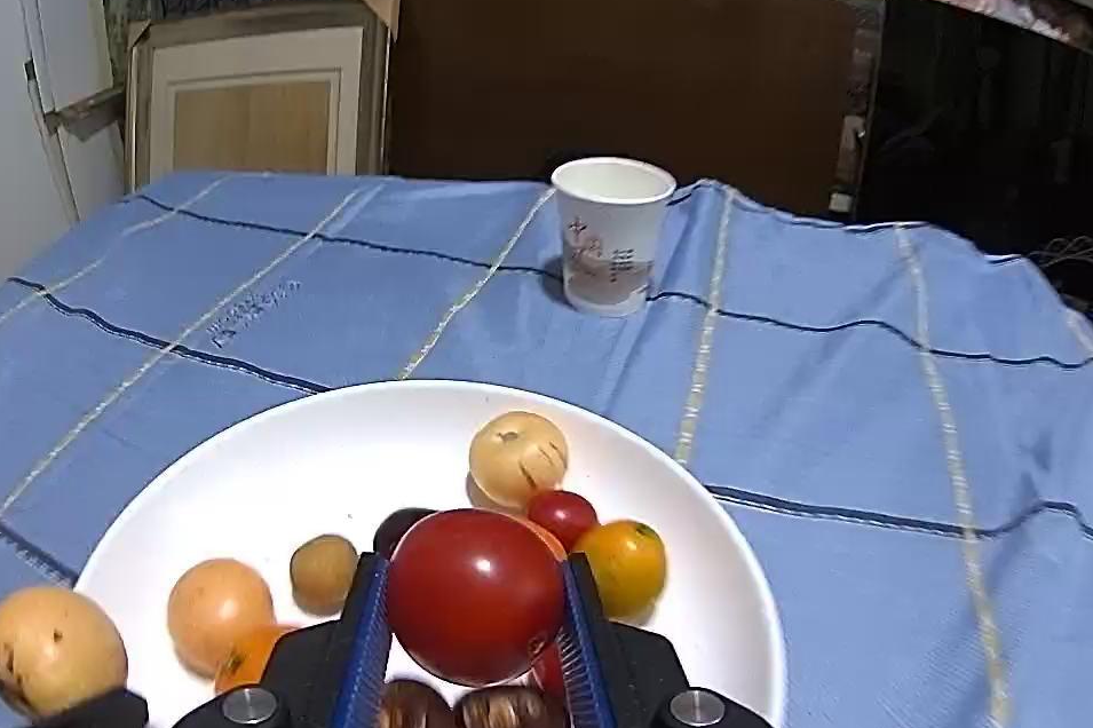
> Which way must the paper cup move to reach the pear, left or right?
left
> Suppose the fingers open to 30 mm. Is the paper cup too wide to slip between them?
yes
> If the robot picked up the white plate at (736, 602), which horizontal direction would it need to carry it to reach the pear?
left
